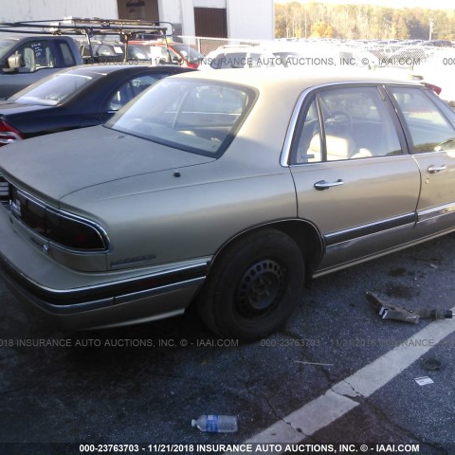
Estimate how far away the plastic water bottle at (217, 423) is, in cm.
237.0
